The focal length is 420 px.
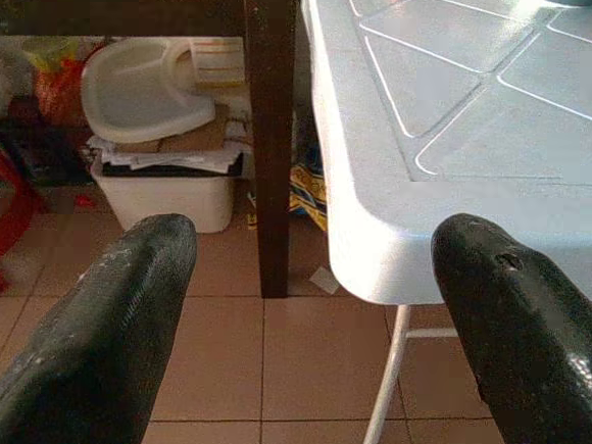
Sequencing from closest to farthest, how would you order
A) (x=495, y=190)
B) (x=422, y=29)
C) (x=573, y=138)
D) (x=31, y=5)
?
(x=495, y=190) < (x=573, y=138) < (x=422, y=29) < (x=31, y=5)

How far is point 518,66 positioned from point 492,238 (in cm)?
20.0

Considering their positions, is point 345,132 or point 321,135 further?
point 321,135

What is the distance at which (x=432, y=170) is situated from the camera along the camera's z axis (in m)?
0.166

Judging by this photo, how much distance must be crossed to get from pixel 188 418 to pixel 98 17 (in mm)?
704

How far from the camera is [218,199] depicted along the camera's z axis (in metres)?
1.005

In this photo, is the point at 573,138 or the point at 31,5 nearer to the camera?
the point at 573,138

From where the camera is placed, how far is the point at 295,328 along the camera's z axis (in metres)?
0.929

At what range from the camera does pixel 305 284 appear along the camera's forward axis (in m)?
1.002

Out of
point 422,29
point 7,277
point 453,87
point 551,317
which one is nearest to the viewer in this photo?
point 551,317

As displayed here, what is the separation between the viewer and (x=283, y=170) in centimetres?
69.1

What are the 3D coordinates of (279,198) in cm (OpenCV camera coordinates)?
(-3.0, -4.2, 73.8)

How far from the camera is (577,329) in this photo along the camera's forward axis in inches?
2.41

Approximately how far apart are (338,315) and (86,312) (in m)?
0.920

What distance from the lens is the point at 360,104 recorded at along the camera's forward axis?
0.672 ft

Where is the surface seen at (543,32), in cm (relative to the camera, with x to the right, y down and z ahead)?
(17.0, -13.1, 28.2)

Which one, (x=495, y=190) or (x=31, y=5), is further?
(x=31, y=5)

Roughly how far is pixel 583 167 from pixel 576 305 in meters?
0.134

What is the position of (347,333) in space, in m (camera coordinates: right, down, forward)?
(0.114, 0.247, 0.923)

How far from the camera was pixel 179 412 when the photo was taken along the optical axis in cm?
80.9

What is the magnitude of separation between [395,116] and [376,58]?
0.220 ft

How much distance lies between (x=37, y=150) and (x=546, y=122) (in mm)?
1285

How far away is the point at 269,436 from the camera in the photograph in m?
0.786
